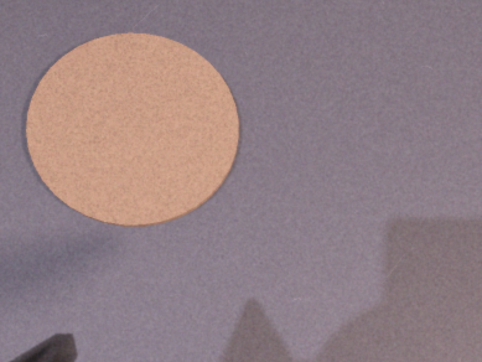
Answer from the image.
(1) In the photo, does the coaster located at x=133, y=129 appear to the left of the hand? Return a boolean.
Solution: True
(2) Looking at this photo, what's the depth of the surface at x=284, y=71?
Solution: About 9.0 in
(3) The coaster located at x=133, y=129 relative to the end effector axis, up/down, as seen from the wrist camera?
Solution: 0.8 in up
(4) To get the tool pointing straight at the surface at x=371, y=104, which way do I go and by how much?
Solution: 1.7 in to the right, then 1.0 in up
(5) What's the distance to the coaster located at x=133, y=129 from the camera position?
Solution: About 8.2 in
